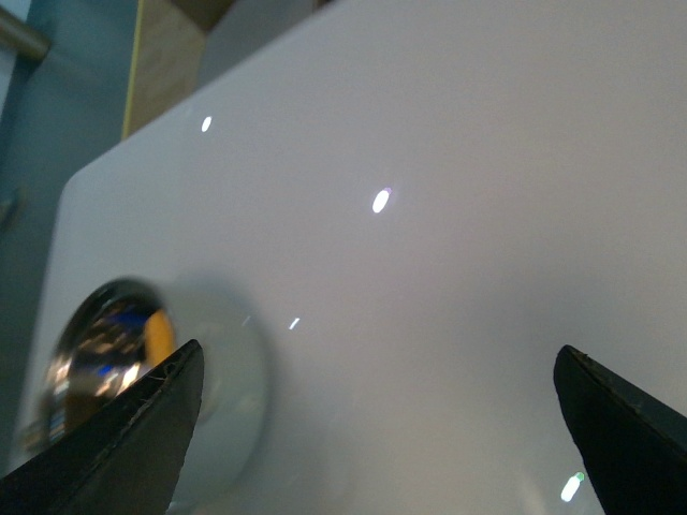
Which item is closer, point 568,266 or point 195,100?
point 568,266

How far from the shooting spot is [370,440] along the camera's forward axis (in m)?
0.413

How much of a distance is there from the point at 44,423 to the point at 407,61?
593mm

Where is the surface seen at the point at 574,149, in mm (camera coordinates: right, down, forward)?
(215, -105, 395)

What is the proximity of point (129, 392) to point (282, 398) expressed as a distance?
1.374 ft

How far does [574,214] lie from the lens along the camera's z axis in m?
0.378

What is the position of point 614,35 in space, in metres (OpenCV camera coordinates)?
(0.262, -0.219, 0.409)

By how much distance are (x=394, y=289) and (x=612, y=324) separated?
0.195 m

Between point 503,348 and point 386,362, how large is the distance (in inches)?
4.48

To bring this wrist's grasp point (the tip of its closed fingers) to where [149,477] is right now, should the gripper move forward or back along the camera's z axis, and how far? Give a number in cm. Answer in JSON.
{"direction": "back", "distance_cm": 2.4}

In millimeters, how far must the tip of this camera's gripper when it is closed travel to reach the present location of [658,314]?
325

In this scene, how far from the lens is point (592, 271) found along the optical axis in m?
0.357

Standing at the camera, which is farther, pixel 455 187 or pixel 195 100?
pixel 195 100

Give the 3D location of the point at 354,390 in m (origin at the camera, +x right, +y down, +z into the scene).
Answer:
(0.011, 0.130, 0.437)

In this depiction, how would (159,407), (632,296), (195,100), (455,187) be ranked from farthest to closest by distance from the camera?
(195,100) > (455,187) > (632,296) > (159,407)

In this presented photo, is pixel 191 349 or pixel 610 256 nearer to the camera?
pixel 191 349

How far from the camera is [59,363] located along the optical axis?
0.473 m

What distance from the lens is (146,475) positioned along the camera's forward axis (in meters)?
0.076

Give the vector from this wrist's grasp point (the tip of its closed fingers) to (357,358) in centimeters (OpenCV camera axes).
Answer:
(0.7, 7.8, 34.5)

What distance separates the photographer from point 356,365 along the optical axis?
444 millimetres

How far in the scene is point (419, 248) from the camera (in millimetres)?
445

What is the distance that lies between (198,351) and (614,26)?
0.500 meters

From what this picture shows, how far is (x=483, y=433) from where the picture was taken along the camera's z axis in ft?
1.195

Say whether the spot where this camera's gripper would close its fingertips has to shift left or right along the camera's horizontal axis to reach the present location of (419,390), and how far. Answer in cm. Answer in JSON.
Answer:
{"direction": "right", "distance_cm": 6.3}

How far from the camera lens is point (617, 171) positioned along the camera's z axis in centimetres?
37.0

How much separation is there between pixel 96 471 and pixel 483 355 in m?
0.361

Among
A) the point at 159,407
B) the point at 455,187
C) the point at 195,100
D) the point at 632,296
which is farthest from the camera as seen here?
the point at 195,100
